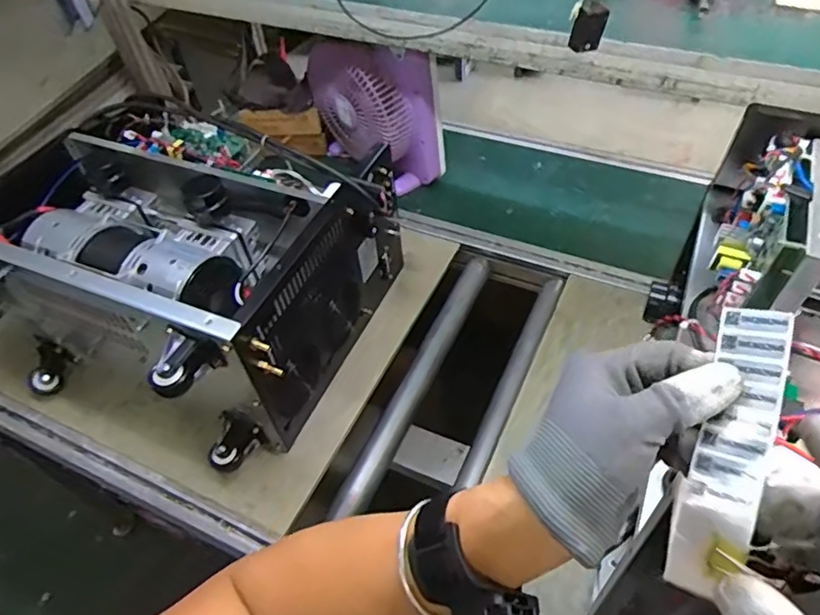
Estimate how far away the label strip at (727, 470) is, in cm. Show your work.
Edge pixels: (762, 310), (695, 595)
Actual size: about 13.6 cm
Size in pixels = sqrt((762 - 695)^2 + (595 - 310)^2) = 293 px
Focal length: about 580 px
Depth = focal length * actual size / size in pixels = 580 * 13.6 / 293 = 26.9 cm
